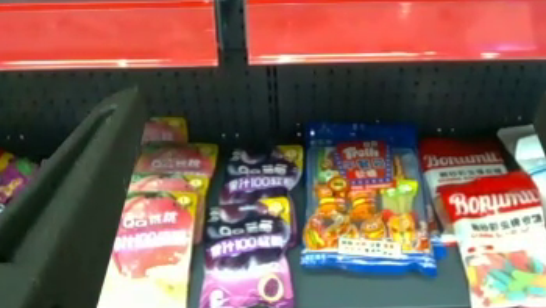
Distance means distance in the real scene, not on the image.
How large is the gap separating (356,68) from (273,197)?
0.702 feet

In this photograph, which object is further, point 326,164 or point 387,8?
point 326,164

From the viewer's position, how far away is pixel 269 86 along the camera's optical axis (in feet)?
2.388

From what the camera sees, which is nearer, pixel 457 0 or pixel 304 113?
pixel 457 0

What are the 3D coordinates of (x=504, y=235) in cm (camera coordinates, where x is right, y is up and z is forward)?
(28.4, -9.9, 61.3)

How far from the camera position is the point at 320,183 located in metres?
0.676

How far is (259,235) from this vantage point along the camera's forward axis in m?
0.652

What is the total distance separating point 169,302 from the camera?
0.609 metres

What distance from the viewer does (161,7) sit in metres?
0.300

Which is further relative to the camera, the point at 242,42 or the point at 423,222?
the point at 423,222

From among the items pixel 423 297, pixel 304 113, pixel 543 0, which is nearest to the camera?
pixel 543 0

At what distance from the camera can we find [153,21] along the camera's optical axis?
0.303 m

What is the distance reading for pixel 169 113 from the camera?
0.764m

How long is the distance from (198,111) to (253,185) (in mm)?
143

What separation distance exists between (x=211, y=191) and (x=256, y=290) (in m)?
0.168

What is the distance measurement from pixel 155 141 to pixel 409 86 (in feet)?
1.254

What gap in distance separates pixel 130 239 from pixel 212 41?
406 mm

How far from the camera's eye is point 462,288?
1.978 ft

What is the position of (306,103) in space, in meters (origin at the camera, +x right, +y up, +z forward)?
(0.050, 0.073, 0.743)

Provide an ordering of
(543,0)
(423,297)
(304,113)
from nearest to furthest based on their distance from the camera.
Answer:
1. (543,0)
2. (423,297)
3. (304,113)

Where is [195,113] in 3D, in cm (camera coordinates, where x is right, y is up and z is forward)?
(-11.2, 6.0, 76.0)

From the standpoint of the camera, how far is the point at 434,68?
709 mm

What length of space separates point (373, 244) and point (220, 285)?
0.187 m
